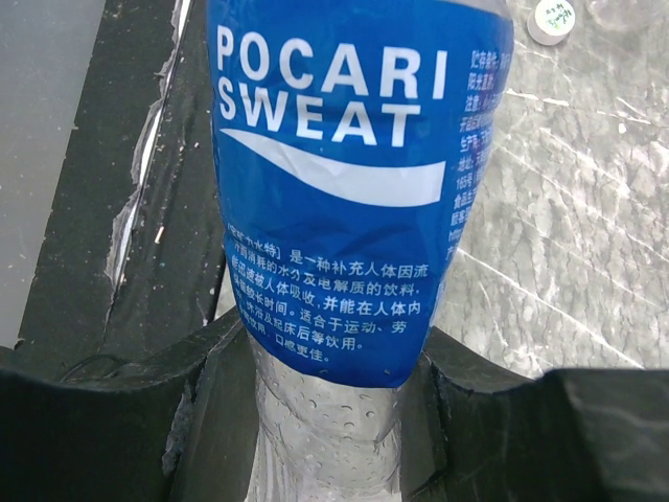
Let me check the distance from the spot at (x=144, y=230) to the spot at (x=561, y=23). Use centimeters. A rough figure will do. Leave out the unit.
33
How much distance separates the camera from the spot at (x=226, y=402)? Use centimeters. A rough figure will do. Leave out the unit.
9
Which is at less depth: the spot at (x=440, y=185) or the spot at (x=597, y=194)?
spot at (x=440, y=185)
